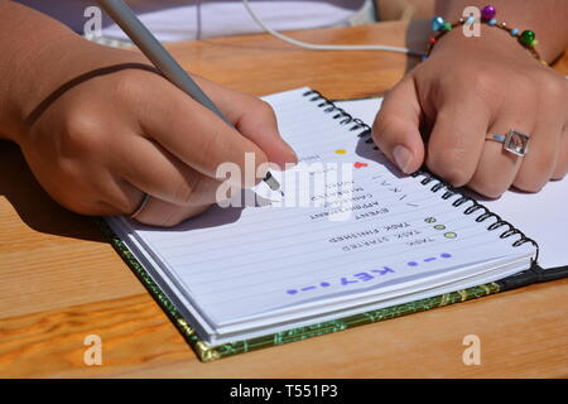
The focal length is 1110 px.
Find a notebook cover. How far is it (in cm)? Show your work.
Pixel: (293, 332)
Opposite edges: (160, 306), (528, 283)
Span in pixels = √((528 - 160)² + (306 - 283)²) = 369 px
Real span ≈ 12.6 cm
Depth = focal length × real span / span in pixels = 1110 × 12.6 / 369 = 37.9 cm
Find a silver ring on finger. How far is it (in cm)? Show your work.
Pixel: (513, 142)
Opposite edges: (486, 135), (528, 145)
Span in pixels = √((528 - 486)² + (145 - 135)²) = 43 px
Real span ≈ 1.8 cm
Depth = focal length × real span / span in pixels = 1110 × 1.8 / 43 = 46.5 cm
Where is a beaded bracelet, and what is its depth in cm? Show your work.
Pixel: (491, 22)
Opposite edges: (432, 23), (535, 37)
Span in pixels = √((535 - 432)² + (37 - 23)²) = 104 px
Real span ≈ 5.2 cm
Depth = focal length × real span / span in pixels = 1110 × 5.2 / 104 = 55.5 cm
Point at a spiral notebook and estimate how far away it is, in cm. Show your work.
Pixel: (321, 244)
Opposite edges: (131, 267), (521, 232)
Span in pixels = √((521 - 131)² + (267 - 232)²) = 392 px
Real span ≈ 14.4 cm
Depth = focal length × real span / span in pixels = 1110 × 14.4 / 392 = 40.8 cm
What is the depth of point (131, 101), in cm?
40.5
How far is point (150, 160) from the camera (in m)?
0.406
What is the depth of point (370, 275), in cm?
39.2
